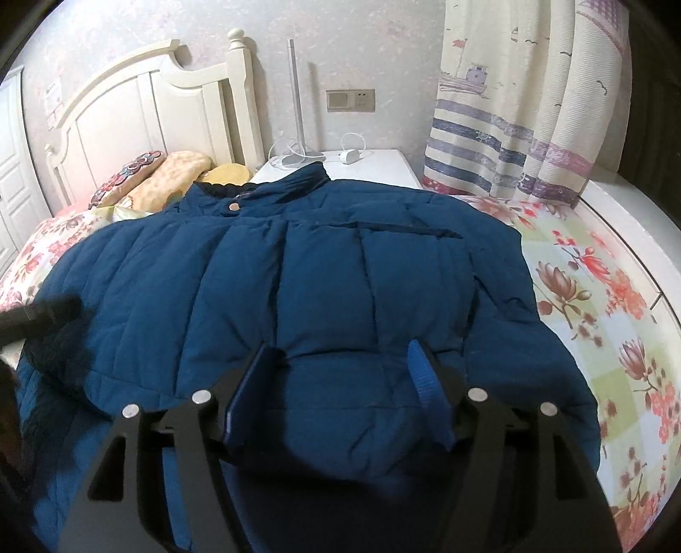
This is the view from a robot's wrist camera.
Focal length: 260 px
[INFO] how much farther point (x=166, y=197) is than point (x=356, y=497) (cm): 60.5
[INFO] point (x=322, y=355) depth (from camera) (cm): 11.4
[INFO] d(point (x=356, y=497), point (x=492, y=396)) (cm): 6.0
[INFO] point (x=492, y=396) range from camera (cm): 6.5
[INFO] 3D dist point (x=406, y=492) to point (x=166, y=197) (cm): 90.5
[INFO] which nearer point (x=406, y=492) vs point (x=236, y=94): point (x=406, y=492)
